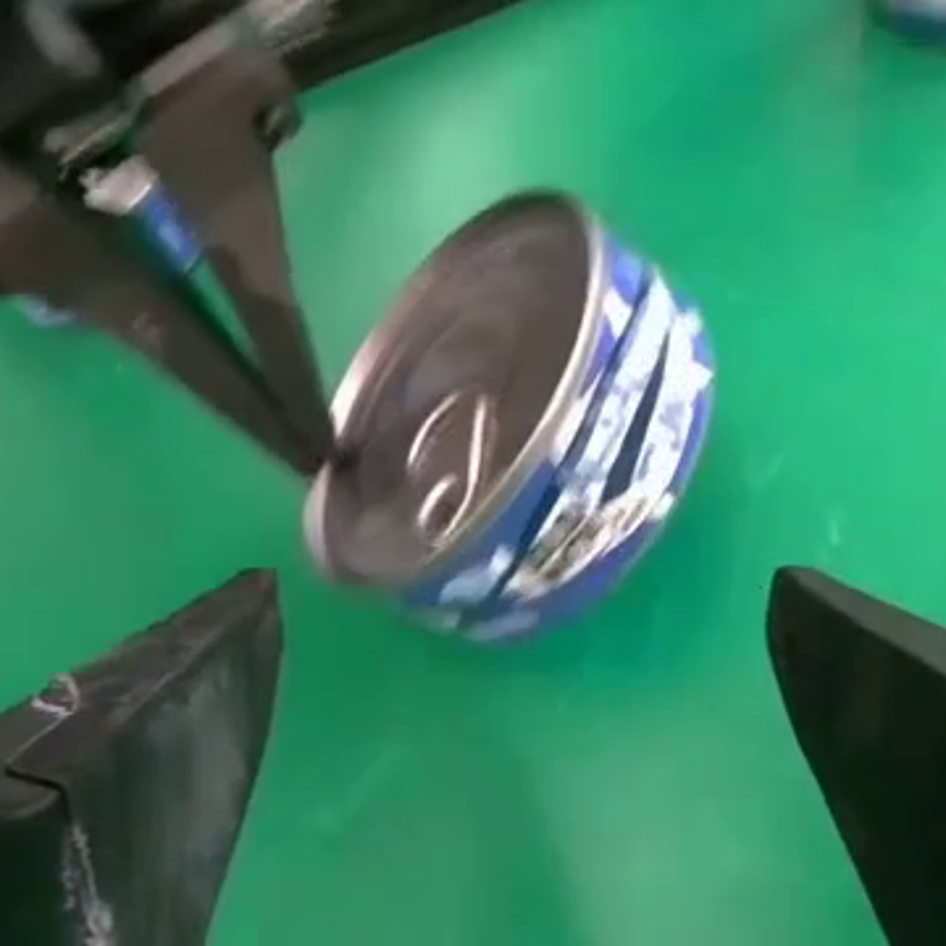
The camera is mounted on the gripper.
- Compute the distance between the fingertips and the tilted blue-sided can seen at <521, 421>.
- 4.6 centimetres
